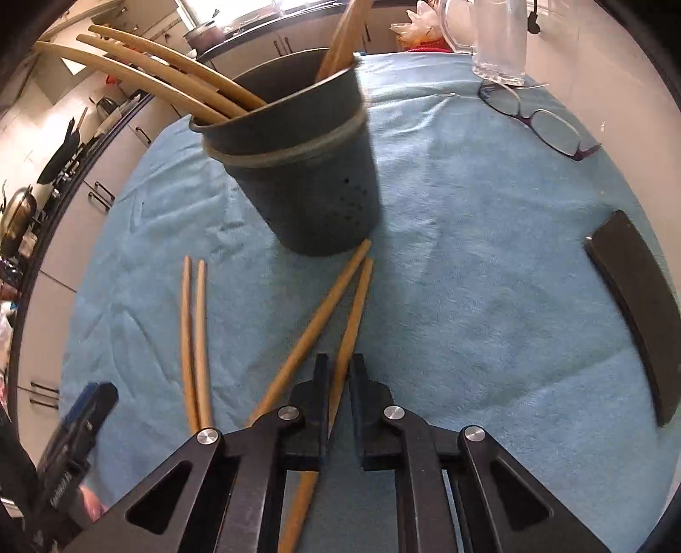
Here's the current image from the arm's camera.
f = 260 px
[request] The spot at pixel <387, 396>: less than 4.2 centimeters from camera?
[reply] no
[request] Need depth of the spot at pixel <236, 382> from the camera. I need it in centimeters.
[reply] 13.9 centimeters
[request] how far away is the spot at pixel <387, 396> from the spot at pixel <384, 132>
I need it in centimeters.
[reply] 20.8 centimeters
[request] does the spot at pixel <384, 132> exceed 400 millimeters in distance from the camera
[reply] no
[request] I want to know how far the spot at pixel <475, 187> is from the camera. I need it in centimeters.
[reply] 15.3 centimeters
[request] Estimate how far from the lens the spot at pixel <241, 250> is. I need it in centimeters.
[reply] 17.7 centimeters
